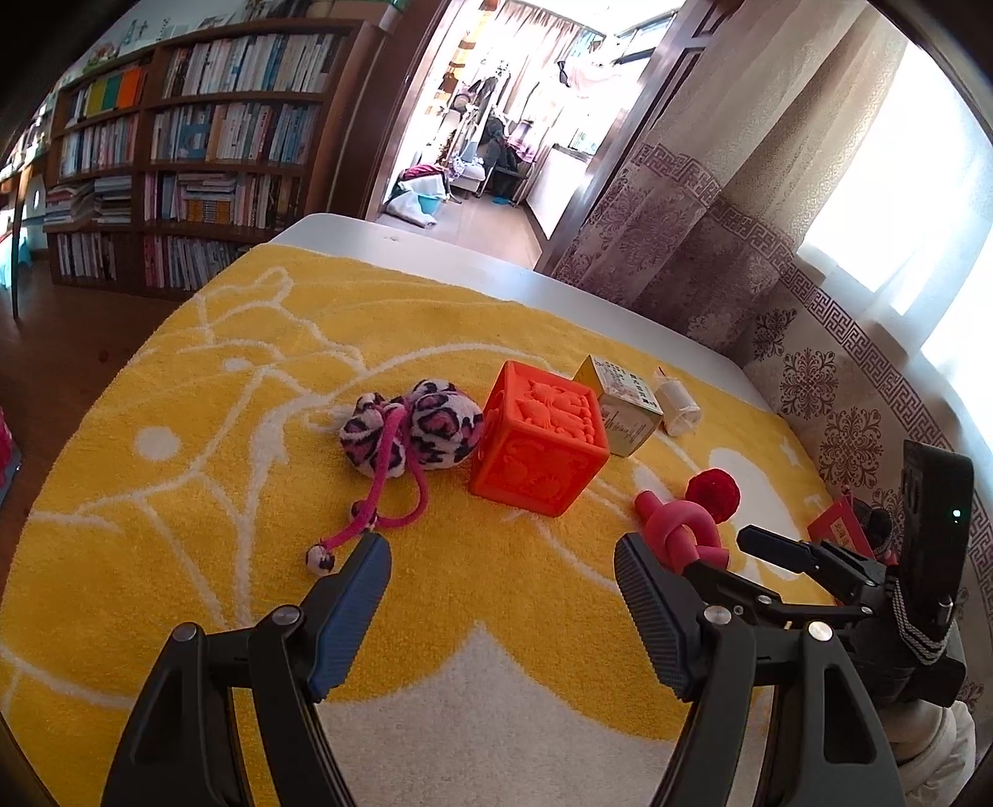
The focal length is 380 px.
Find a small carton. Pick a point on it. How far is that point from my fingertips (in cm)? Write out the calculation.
Where the fingertips would meet: pixel (501, 536), depth ≈ 13.1 cm
Small carton: pixel (629, 407), depth ≈ 23.3 cm
Ahead = object depth - fingertip depth = 23.3 - 13.1 = 10.2 cm
Right of the fingertips ≈ 8.1 cm
Down from the fingertips ≈ -5.4 cm
Distance = √(ahead² + right² + down²) = √(10.2² + 8.1² + (-5.4)²) = 14.1 cm
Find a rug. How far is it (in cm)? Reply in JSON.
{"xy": [501, 679], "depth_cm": 12.8}
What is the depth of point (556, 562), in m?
0.179
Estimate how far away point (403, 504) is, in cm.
16.8
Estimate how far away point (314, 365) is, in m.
0.204
